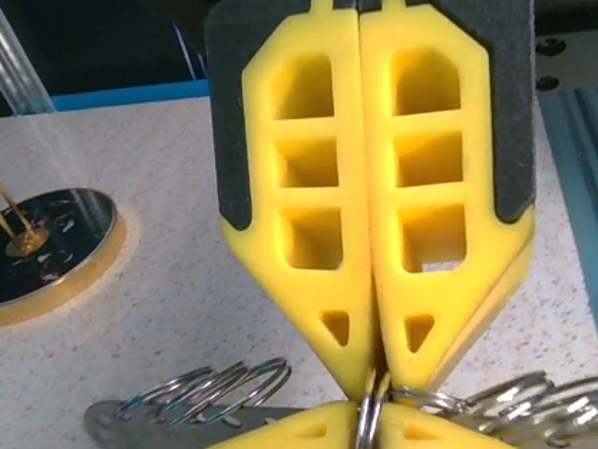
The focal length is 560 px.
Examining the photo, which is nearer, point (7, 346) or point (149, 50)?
point (7, 346)

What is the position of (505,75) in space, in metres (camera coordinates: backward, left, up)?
(-0.080, -0.030, 0.022)

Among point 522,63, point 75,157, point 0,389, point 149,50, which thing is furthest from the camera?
point 149,50

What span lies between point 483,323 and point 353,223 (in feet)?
0.091

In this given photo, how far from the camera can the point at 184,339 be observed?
0.401 metres

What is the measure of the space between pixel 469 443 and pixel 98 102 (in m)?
0.813

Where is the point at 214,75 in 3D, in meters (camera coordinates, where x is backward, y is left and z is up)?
(-0.095, 0.014, 0.025)

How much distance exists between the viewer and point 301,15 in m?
0.090

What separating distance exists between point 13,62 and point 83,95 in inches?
3.70

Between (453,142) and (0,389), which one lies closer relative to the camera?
(453,142)

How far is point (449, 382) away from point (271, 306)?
14.1 centimetres

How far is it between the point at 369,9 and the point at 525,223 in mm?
41

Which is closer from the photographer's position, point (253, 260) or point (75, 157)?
point (253, 260)

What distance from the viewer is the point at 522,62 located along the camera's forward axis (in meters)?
0.079

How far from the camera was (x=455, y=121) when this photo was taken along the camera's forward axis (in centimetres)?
8.2

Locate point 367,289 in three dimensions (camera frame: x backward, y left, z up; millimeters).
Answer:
(-88, -11, -10)

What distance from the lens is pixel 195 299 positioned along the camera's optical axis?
1.410 ft

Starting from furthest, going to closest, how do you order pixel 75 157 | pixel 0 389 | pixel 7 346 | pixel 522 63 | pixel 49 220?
pixel 75 157, pixel 49 220, pixel 7 346, pixel 0 389, pixel 522 63

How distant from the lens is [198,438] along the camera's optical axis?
0.109 meters

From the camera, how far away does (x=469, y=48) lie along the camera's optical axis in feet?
0.267

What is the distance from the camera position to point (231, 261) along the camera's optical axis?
0.454m

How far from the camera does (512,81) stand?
0.261 ft
